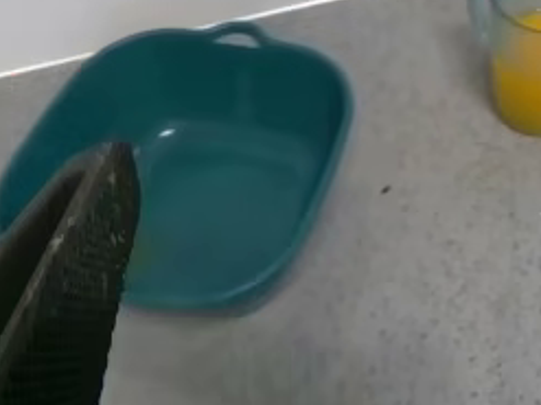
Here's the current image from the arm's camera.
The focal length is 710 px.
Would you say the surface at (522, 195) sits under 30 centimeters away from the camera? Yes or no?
No.
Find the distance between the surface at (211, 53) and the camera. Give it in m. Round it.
0.53 meters or so.
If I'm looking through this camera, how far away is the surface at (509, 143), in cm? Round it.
It's 51 centimeters away.
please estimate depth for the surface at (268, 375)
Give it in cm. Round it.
It's about 45 centimeters away.
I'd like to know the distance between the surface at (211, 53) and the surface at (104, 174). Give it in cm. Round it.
About 43 centimeters apart.
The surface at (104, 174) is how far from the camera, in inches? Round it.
Roughly 4 inches.
